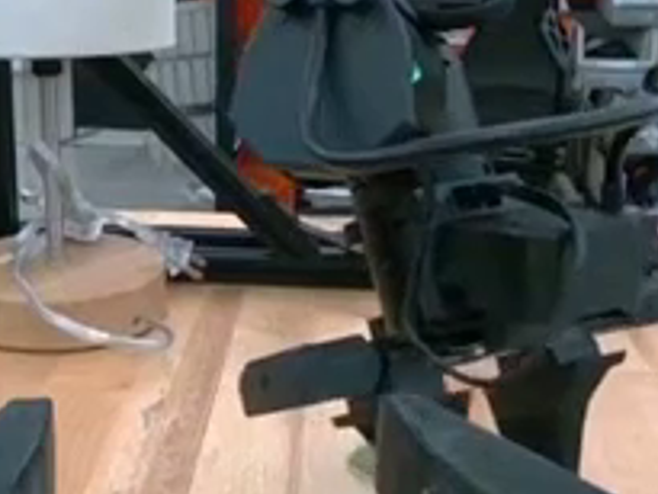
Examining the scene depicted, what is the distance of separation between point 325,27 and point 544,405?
17.7cm

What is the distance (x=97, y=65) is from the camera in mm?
669

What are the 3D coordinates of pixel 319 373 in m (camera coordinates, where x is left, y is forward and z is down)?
(0.006, 0.399, 0.048)

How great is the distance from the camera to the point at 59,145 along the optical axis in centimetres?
63.0

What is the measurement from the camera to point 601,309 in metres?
0.388

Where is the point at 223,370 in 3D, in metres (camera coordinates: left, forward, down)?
(0.061, 0.579, 0.069)

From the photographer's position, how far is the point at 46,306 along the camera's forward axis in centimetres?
57.8

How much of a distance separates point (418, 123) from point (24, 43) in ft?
0.897

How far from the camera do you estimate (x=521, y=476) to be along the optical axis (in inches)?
3.49

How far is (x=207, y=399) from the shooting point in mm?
542

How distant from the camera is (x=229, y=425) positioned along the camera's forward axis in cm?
51.5

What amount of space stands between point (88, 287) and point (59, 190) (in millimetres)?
72

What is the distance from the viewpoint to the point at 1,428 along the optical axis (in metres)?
0.091

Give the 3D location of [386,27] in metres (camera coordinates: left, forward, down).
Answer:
(-0.017, 0.354, -0.072)

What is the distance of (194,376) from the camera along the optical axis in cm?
56.7
